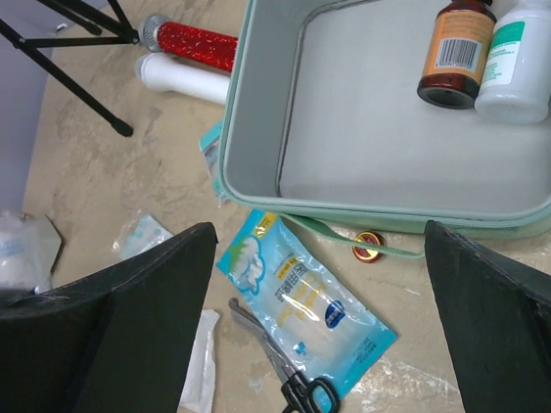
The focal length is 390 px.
In this wrist-cam shot, is the brown bottle at (x=448, y=84) right of the fingers? (Y/N)
=> Y
How big is the gap between the gripper tips and the white bottle at (x=529, y=35)? No need to be exact.
=> Distance from the fingertips to the white bottle at (x=529, y=35): 198 mm.
For this image, determine the depth of the brown bottle at (x=448, y=84). No need to be exact.
=> In camera coordinates, the brown bottle at (x=448, y=84) has a depth of 267 mm.
What's the approach distance from the fingertips to the blue packet at (x=325, y=330)? No need to be exact.
=> The gripper's remaining advance to be level with the blue packet at (x=325, y=330) is 28 mm.
